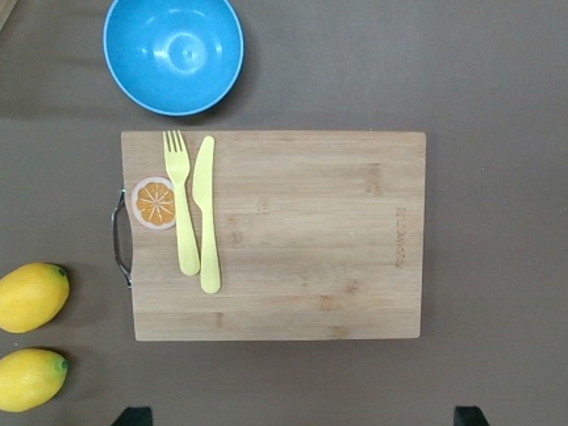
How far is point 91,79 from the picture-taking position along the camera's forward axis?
0.567m

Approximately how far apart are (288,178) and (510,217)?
0.258 m

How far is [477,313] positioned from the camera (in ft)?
1.904

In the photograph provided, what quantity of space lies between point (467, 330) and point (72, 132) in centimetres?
49.9

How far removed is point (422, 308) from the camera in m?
0.583

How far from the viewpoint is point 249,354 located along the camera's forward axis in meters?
0.602

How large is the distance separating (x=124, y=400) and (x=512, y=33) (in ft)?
2.002

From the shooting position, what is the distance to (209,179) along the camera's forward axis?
0.560 meters

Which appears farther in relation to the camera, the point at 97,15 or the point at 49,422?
the point at 49,422

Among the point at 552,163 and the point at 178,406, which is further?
the point at 178,406

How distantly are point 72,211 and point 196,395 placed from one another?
0.255 meters

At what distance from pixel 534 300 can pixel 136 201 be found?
1.540ft

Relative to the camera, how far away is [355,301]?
0.575 metres

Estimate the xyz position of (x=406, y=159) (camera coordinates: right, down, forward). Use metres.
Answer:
(0.134, -0.058, 0.548)

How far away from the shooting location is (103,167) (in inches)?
22.84

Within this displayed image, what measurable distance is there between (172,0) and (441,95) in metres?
0.295

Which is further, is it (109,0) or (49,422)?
(49,422)

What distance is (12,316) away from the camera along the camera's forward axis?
1.817 feet

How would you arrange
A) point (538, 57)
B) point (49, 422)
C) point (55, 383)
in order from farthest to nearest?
1. point (49, 422)
2. point (55, 383)
3. point (538, 57)

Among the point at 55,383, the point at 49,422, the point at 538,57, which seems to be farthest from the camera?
the point at 49,422

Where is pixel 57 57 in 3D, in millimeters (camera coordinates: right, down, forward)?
(-238, -164, 566)

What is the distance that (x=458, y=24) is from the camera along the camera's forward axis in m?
0.537

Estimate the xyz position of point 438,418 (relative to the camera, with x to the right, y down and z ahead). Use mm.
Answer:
(189, 253, 602)
